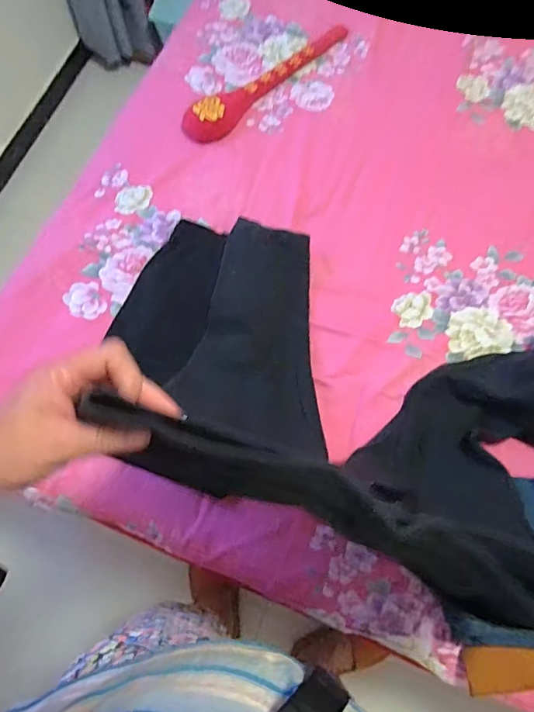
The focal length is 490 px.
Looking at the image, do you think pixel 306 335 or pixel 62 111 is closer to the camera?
pixel 306 335

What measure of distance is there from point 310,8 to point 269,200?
0.57 metres

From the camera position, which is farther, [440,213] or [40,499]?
[440,213]

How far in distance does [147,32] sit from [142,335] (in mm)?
1365

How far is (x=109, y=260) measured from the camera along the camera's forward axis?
0.93 m

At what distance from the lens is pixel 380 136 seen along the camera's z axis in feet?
3.32

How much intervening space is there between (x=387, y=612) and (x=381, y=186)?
29.76 inches

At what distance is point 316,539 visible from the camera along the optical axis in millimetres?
740

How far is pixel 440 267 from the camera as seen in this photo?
3.035 feet

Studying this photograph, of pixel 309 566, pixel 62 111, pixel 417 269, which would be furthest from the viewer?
pixel 62 111

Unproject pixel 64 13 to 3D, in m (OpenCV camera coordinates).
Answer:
(-0.679, -1.150, 1.642)

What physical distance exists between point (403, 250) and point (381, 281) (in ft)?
0.29

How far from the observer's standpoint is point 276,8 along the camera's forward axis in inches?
46.04

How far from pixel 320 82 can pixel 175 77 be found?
32.4 cm

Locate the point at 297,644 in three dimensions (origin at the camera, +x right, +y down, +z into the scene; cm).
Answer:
(7.1, 66.7, 113.2)

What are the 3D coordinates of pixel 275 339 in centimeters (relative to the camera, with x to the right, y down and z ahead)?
(1.4, -2.9, 84.9)

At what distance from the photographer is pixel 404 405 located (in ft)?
2.71

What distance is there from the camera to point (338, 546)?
728mm

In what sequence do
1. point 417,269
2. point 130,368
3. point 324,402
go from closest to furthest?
1. point 130,368
2. point 324,402
3. point 417,269

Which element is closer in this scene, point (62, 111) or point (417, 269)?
point (417, 269)

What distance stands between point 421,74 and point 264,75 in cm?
35.2

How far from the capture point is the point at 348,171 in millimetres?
979

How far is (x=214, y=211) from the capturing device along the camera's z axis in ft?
3.19
